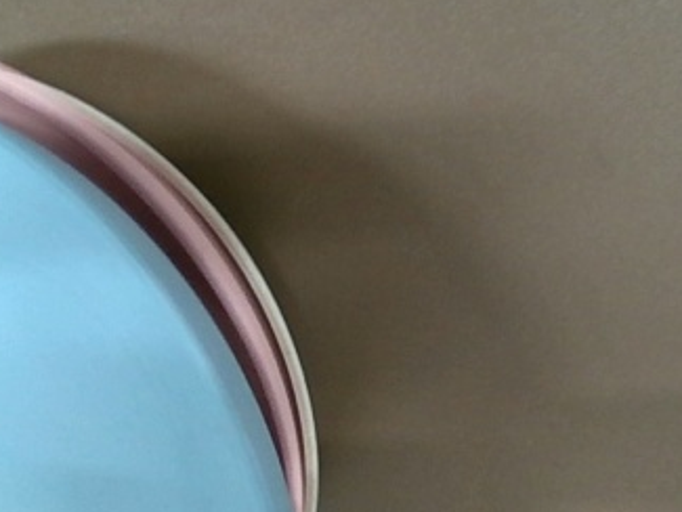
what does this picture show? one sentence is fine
a close-up of part of a round, light blue object with a pink and cream rim, casting a soft shadow on a plain brown surface.
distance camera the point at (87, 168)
Around 6.5 in.
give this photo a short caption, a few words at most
curved pink rim on a brown surface
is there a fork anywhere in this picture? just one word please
no
